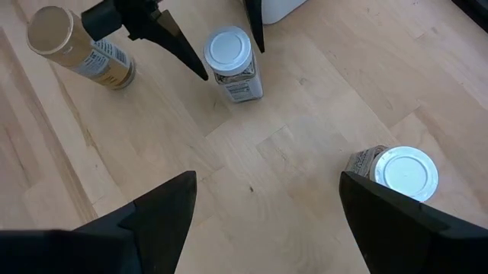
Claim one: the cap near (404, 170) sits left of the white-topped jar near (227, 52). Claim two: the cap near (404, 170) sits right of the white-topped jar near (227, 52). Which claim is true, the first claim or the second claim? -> the second claim
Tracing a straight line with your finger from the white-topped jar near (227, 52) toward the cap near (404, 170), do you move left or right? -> right
